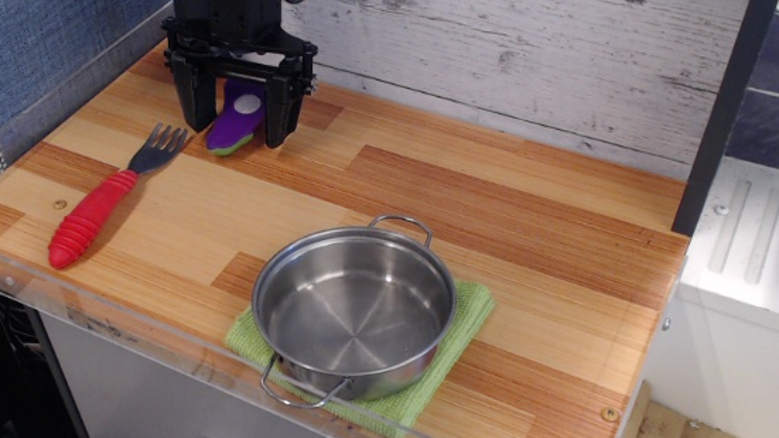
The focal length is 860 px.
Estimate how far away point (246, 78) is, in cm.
52.5
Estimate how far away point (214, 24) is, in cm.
50.4
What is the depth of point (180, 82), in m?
0.535
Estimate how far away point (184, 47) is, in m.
0.529
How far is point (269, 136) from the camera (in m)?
0.534
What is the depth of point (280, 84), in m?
0.506
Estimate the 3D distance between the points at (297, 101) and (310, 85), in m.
0.026
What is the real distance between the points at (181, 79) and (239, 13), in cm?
6.4
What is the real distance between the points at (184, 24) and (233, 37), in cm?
4.2
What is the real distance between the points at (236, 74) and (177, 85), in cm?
4.0
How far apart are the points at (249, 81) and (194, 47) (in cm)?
4.2
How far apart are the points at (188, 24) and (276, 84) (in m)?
0.071
